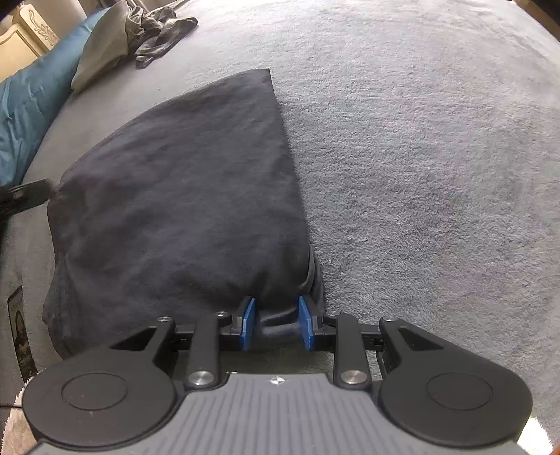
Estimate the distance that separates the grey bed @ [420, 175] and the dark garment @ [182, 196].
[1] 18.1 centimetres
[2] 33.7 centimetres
[1] 18.1 centimetres
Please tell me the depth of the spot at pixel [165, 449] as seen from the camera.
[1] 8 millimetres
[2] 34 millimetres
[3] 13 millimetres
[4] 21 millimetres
[2] 34 millimetres
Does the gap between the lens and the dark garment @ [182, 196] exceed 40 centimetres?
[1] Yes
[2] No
[2] No
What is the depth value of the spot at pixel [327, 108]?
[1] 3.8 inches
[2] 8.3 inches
[2] 8.3 inches
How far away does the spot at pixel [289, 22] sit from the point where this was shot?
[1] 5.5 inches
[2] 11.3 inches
[2] 11.3 inches
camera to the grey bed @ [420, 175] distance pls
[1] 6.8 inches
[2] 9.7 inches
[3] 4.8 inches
[1] 6.8 inches
